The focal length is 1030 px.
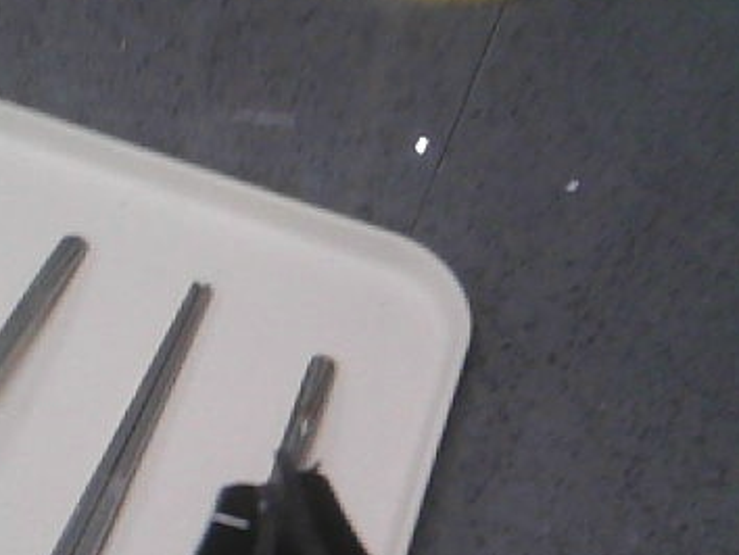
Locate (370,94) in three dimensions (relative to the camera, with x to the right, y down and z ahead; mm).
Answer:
(0, -73, 412)

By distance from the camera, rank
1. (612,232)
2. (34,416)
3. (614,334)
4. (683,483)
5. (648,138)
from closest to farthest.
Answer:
(34,416)
(683,483)
(614,334)
(612,232)
(648,138)

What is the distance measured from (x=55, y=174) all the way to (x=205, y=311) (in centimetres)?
7.8

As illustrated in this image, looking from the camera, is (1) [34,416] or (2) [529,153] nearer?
(1) [34,416]

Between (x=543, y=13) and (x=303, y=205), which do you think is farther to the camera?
(x=543, y=13)

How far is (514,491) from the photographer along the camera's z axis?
0.318 m

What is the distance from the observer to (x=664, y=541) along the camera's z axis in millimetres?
317

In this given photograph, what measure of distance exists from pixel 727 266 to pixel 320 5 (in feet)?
0.634

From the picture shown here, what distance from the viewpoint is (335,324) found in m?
0.340

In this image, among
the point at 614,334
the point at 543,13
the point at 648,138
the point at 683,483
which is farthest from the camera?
the point at 543,13

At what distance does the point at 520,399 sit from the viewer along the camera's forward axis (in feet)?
1.110

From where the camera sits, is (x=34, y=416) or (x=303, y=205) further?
(x=303, y=205)

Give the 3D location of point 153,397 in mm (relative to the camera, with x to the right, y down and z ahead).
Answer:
(-66, 37, 311)

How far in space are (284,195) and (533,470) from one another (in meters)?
0.130

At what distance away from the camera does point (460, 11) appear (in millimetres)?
452

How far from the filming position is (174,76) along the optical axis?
1.311 ft

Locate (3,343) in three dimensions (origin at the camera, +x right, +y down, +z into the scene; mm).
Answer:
(-114, 21, 311)

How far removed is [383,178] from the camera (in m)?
0.386

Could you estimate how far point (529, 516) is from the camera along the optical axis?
0.313 meters

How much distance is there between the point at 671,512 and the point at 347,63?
211 millimetres

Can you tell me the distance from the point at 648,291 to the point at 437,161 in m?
0.089

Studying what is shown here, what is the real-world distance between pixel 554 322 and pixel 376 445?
0.268 ft

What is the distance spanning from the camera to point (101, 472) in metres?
0.293
